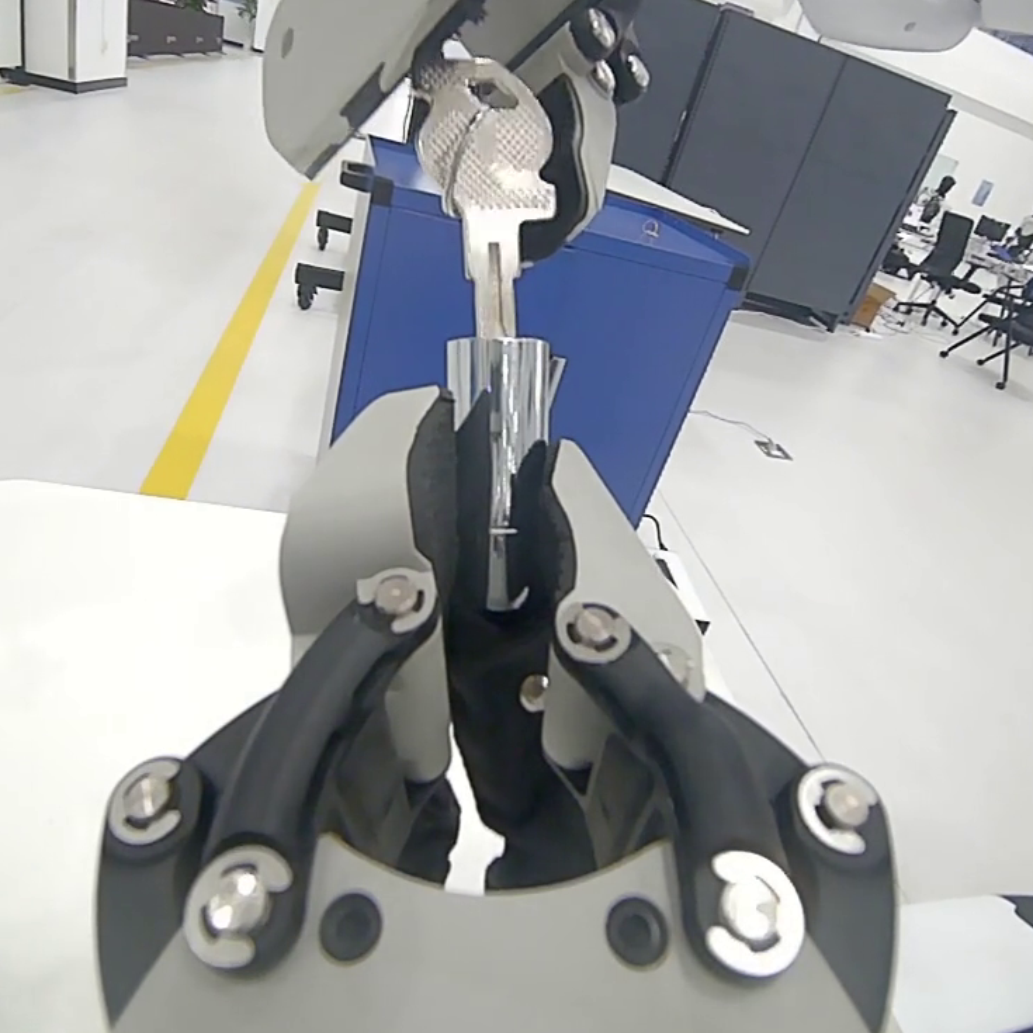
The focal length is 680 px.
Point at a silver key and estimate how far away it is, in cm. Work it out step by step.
Pixel: (484, 142)
Edges: (478, 60), (497, 334)
Span in the image = √((497 − 478)² + (334 − 60)²) = 275 px
True span ≈ 5.2 cm
Distance from the camera = focal length × true span / span in the image = 680 × 5.2 / 275 = 12.9 cm
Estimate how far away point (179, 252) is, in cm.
275.0
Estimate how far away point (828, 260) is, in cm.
415.5
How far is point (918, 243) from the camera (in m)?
5.53
